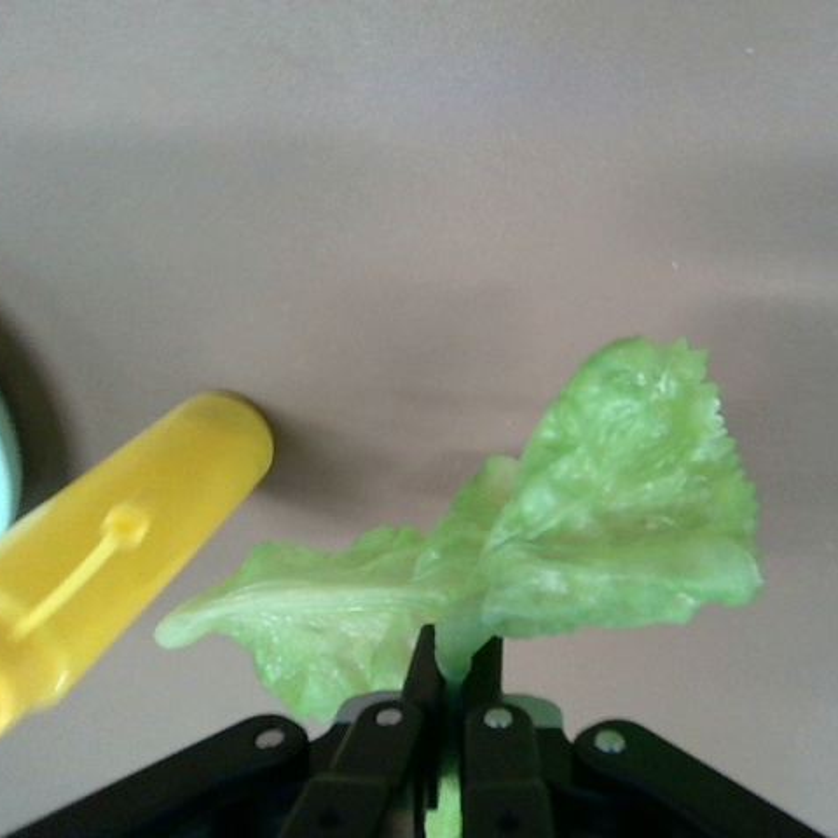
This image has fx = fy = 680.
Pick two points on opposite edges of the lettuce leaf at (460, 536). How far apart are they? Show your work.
Actual span ≈ 14.8 cm
Opposite edges: (161, 624), (737, 455)
Span in the image = √((737 − 161)² + (624 − 455)²) = 600 px
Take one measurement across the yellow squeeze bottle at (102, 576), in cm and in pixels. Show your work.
Actual span ≈ 4.7 cm
Opposite edges: (45, 503), (134, 617)
Span in the image = √((134 − 45)² + (617 − 503)²) = 145 px
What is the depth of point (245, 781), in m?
0.101
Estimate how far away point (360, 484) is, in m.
0.313
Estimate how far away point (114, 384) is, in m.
0.308
